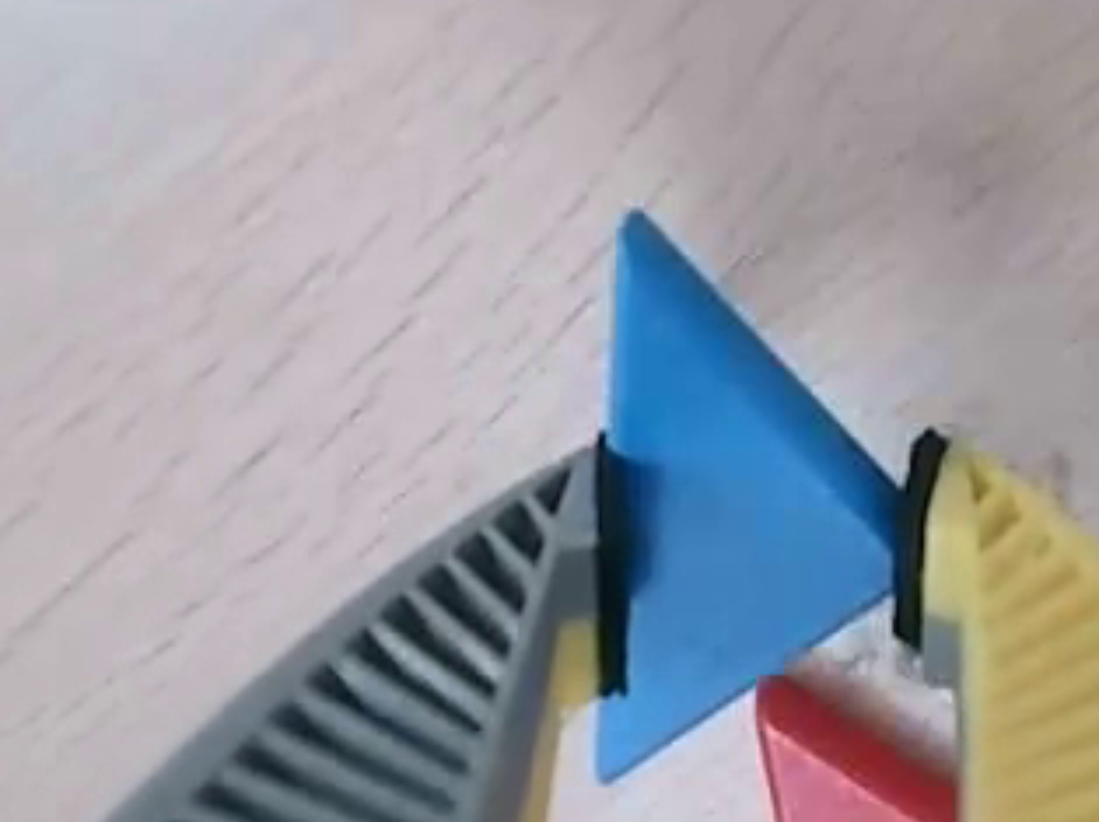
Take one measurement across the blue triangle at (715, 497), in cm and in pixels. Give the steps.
Actual span ≈ 2.3 cm
Edges: (600, 496), (897, 500)
Span in pixels = √((897 − 600)² + (500 − 496)²) = 297 px
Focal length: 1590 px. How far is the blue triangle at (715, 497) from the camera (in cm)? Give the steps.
Distance from the camera = focal length × actual span / span in pixels = 1590 × 2.3 / 297 = 12.3 cm
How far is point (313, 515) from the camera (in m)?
0.162
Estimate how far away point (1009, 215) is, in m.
0.144
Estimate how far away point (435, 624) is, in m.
0.105
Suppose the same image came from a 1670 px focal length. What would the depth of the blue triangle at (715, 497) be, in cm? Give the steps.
Distance from the camera = focal length × actual span / span in pixels = 1670 × 2.3 / 297 = 12.9 cm
